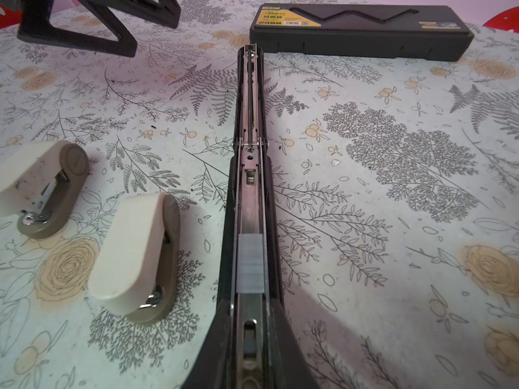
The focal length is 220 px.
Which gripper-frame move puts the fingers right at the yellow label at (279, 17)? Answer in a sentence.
In gripper coordinates, the offset from the fingertips to the yellow label at (279, 17) is 4.1 cm to the right, 14.7 cm up and 28.4 cm forward.

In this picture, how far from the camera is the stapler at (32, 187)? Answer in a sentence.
The camera sees the stapler at (32, 187) at a depth of 13.6 cm.

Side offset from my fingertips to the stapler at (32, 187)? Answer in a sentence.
Seen from the wrist camera, the stapler at (32, 187) is offset from the fingertips by 13.4 cm to the left.

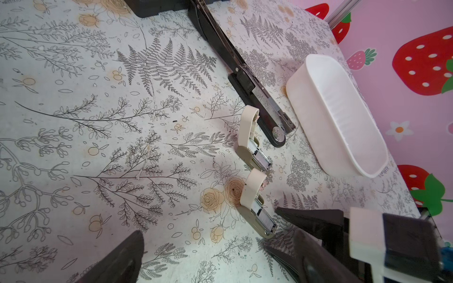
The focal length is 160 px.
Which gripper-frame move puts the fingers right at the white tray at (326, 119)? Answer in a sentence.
In gripper coordinates, the offset from the fingertips to the white tray is 19.4 cm to the right, 0.4 cm up and 21.2 cm forward.

